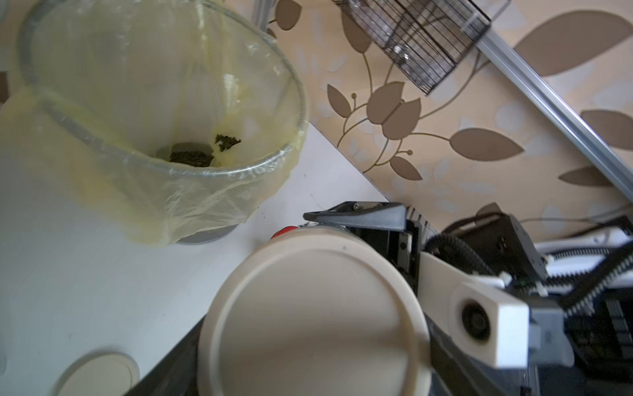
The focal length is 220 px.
measured depth of the yellowish plastic liner at [303, 113]: 28.9 cm
measured depth of the spot at [102, 309]: 32.9 cm
measured depth of the spot at [437, 36]: 46.9 cm
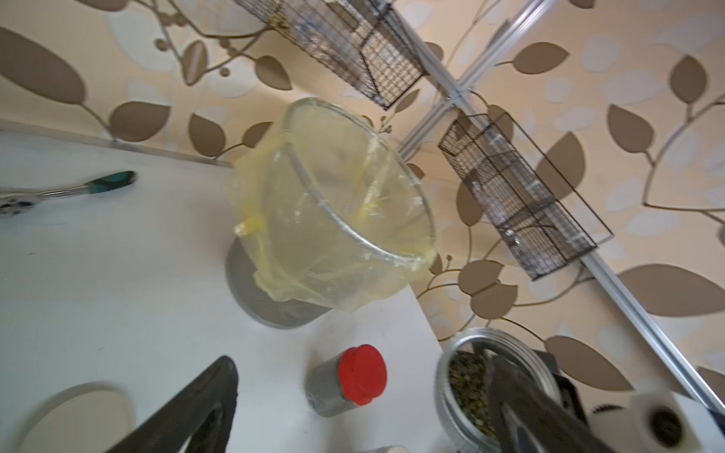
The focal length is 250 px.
measured depth of the red-lidded jar at [347, 381]: 34.3 cm
measured depth of the spot at [318, 392]: 38.2 cm
measured depth of the spot at [383, 277]: 29.4 cm
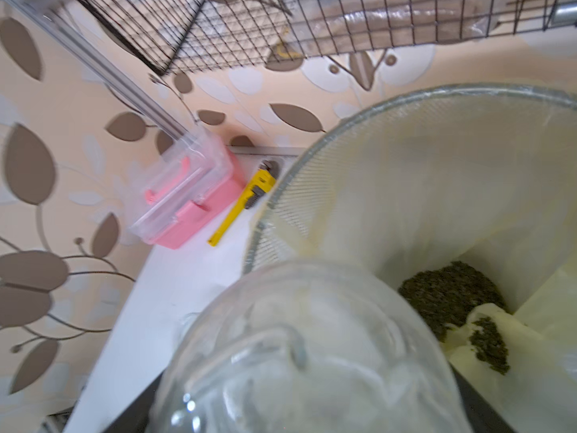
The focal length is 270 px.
measured depth of the tea leaves at [451, 289]: 36.1 cm
measured depth of the translucent yellowish plastic liner at [454, 168]: 23.3 cm
measured depth of the spot at [526, 176]: 19.5 cm
